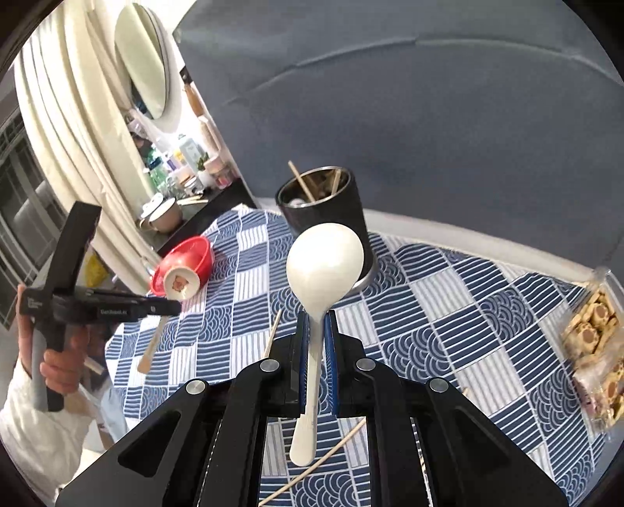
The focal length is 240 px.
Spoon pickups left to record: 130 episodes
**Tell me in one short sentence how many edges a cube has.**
A cube has 12 edges.

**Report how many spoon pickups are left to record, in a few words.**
130 episodes

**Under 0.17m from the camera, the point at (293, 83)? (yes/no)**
no

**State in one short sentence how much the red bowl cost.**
I can't tell from the photo what the red bowl cost.

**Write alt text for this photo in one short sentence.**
A black gripper reaches towards a white spoon above a blue and white patterned tablecloth.

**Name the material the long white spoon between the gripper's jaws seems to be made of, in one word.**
Plastic

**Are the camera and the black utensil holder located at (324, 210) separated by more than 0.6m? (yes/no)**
no

